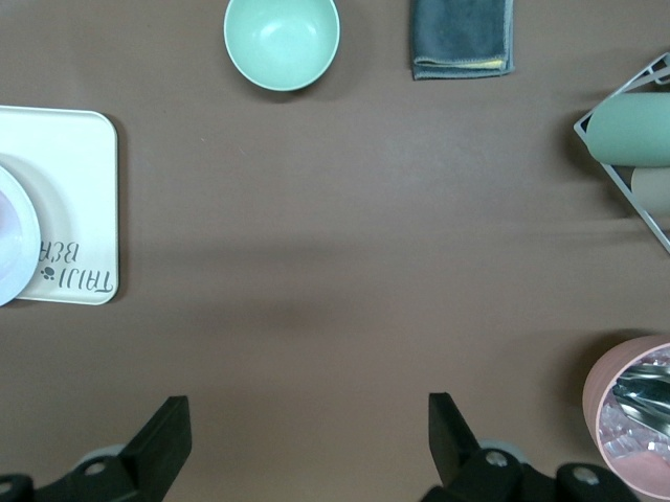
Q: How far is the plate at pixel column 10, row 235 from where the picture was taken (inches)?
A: I'd say 22.4 in.
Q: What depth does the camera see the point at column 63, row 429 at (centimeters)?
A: Looks like 61.0 cm.
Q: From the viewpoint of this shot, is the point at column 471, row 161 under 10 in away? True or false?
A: False
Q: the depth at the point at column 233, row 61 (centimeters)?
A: It's about 47.7 cm away.
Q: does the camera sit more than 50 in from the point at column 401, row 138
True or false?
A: False
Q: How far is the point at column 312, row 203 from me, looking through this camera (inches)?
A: Somewhere near 21.3 in.
